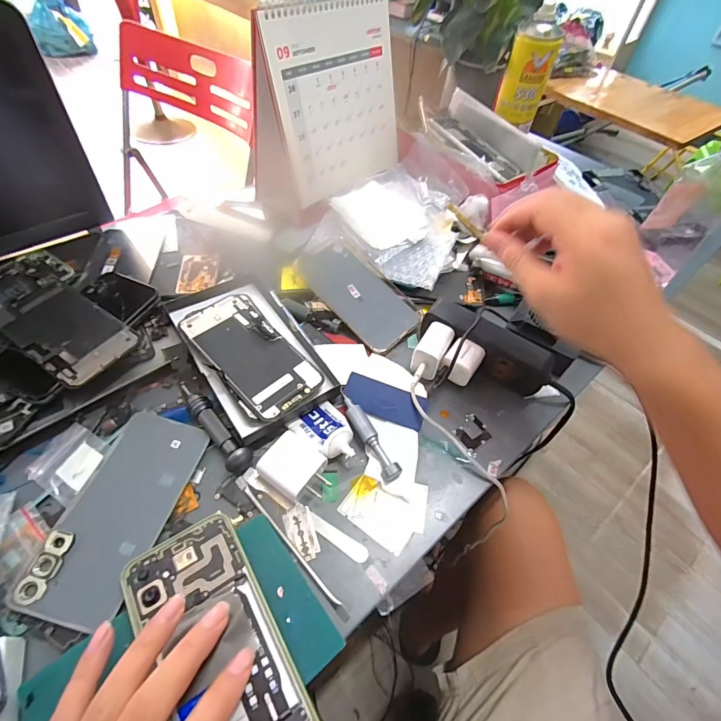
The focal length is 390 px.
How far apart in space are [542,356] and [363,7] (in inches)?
18.39

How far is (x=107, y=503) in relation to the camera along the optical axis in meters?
0.298

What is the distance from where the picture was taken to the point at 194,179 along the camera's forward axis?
240.1cm

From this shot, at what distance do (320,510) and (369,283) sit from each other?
256 millimetres

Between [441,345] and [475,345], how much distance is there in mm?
35

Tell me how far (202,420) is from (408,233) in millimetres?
313

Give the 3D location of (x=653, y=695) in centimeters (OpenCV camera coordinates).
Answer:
(63.3, 72.3, 83.4)

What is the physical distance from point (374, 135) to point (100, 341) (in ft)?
1.466

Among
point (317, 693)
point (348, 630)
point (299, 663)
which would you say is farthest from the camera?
point (317, 693)

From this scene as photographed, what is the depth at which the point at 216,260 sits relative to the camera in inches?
17.93

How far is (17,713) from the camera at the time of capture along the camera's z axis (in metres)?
0.228

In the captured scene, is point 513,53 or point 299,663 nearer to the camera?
point 299,663

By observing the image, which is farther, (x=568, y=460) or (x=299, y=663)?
(x=568, y=460)

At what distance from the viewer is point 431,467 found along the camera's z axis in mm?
351

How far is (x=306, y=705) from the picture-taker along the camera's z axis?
0.752 feet

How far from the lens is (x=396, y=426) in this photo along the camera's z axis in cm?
36.8

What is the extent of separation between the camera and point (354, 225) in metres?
0.479

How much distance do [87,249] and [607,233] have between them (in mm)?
515

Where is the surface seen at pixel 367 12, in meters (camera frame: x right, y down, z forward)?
(0.009, -0.427, 0.475)

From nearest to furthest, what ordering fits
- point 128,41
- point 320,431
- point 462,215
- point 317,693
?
point 320,431
point 462,215
point 317,693
point 128,41

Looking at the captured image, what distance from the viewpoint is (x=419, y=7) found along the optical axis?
2.088ft

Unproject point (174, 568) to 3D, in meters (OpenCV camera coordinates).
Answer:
(-0.128, 0.143, 0.265)

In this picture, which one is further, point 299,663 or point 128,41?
point 128,41
